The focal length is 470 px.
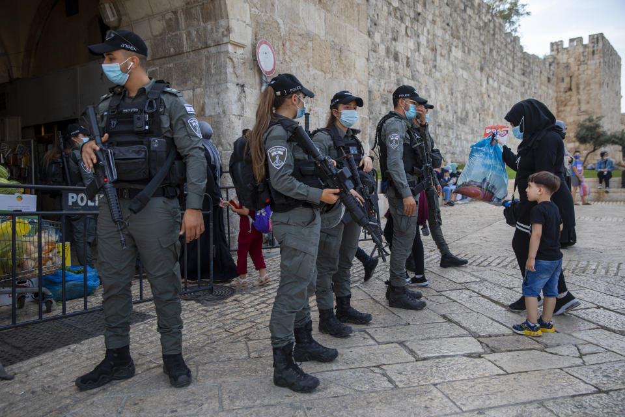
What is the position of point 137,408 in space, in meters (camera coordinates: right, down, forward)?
(-0.92, 1.04, 2.44)

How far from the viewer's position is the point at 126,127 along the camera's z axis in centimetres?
272

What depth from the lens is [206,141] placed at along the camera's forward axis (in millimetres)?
5062

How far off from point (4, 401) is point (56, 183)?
13.7 ft

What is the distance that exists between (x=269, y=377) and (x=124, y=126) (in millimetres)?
1709

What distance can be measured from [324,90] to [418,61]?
20.1 ft

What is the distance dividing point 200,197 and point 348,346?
1461mm

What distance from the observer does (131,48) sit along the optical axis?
2.80 m

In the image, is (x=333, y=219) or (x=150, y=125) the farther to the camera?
(x=333, y=219)

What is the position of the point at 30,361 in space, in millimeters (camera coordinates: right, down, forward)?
(-1912, 1041, 3164)

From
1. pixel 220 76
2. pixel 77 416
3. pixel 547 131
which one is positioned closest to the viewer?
pixel 77 416

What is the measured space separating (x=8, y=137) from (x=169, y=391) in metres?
9.20

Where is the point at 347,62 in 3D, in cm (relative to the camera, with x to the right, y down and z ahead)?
(71, -292, 934)

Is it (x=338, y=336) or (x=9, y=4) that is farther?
(x=9, y=4)

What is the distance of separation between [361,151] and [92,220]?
3.99 metres

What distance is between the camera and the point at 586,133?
30.1 metres

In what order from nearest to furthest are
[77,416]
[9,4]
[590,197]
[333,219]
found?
[77,416], [333,219], [9,4], [590,197]

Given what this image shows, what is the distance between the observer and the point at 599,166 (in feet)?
55.5

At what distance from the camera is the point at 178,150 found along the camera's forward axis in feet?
9.20

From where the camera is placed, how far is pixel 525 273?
3631 mm

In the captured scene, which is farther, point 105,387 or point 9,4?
point 9,4

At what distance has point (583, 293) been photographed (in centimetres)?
455

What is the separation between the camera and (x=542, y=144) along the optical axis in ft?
13.0
